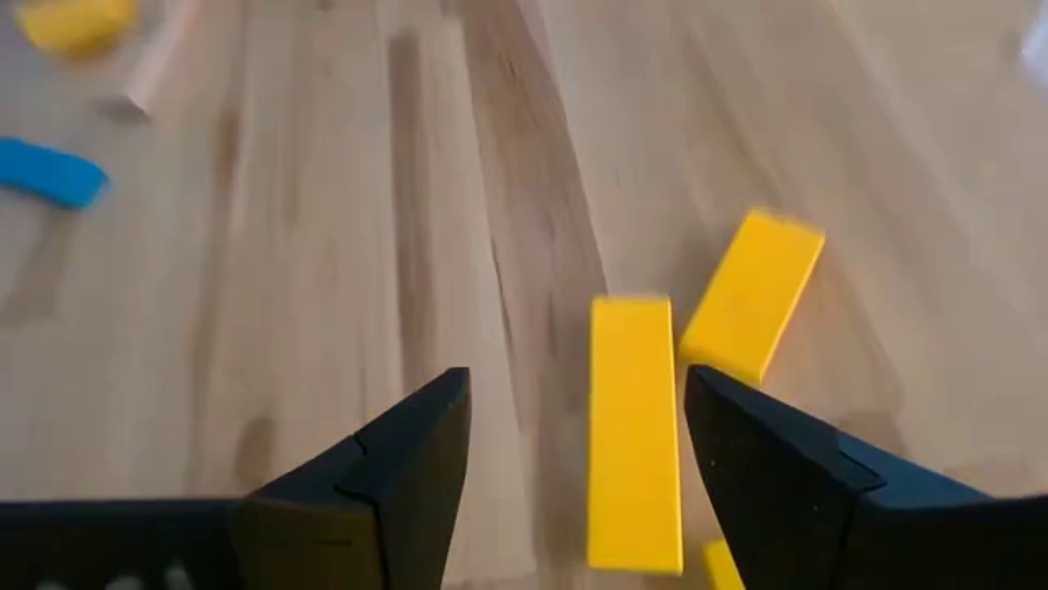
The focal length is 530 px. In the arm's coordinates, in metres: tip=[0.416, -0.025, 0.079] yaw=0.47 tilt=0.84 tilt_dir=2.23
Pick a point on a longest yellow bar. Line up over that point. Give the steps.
Longest yellow bar: at (632, 430)
Spot straight below the gripper: (610, 450)
Offset right in the image: about 0.008 m
Offset up in the image: about 0.006 m
Image right, in the arm's axes = (cos(yaw), sin(yaw)) = (cos(0.47), sin(0.47)) = (0.892, 0.453)
Image up, in the arm's axes = (-sin(yaw), cos(yaw)) = (-0.453, 0.892)
Move = offset right * image right + offset up * image up = 0.008 * (0.892, 0.453) + 0.006 * (-0.453, 0.892) = (0.004, 0.009) m
Target = tip + move = (0.416, -0.025) + (0.004, 0.009) = (0.420, -0.016) m
Distance to move = sqrt(0.004^2 + 0.009^2) = 0.010 m
Lined up to begin with (within 0.02 m)? 0.010 < 0.02, so yes
